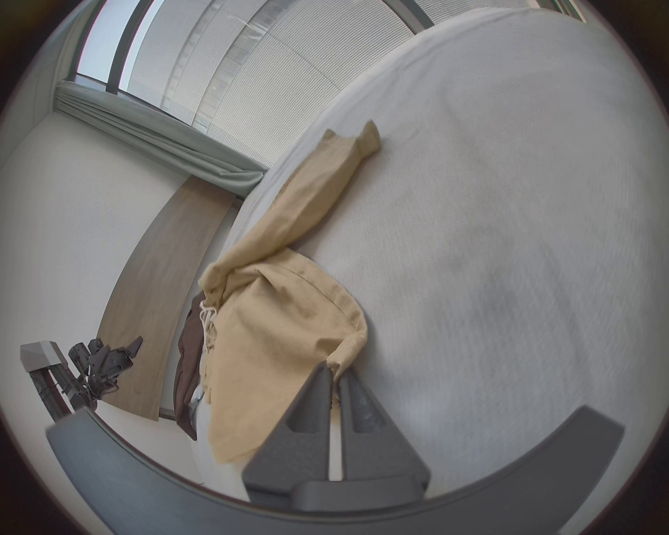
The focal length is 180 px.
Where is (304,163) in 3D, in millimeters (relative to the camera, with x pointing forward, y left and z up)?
(312, 57, 199)

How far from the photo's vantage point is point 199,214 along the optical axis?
3.261 feet

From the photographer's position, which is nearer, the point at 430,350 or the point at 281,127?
the point at 430,350

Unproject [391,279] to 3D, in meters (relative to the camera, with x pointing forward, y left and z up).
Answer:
(0.088, -0.029, -0.006)

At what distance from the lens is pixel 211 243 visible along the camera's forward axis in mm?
1035

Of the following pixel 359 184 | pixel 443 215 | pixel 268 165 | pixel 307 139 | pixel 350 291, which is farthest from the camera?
pixel 268 165

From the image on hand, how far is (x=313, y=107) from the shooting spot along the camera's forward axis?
2.806 ft

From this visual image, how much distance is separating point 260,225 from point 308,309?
0.108 metres

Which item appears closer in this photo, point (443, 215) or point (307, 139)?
point (443, 215)

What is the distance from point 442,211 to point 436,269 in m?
0.030

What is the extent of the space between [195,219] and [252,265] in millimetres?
1161

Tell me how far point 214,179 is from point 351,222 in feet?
4.349

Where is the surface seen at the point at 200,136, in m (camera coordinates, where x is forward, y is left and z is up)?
(0.809, 0.839, 0.827)

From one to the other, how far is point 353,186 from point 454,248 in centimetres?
10.9

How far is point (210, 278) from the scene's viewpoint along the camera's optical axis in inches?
9.83

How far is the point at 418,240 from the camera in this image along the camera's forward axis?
84 mm

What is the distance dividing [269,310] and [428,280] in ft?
0.353

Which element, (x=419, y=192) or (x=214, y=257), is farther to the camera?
(x=214, y=257)

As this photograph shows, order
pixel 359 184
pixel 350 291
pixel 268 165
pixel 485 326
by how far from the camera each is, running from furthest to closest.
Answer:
pixel 268 165
pixel 359 184
pixel 350 291
pixel 485 326

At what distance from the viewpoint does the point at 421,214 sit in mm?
88

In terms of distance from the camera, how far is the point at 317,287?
11.8 cm

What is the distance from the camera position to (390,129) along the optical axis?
0.147 metres

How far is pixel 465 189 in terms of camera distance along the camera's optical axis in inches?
2.84
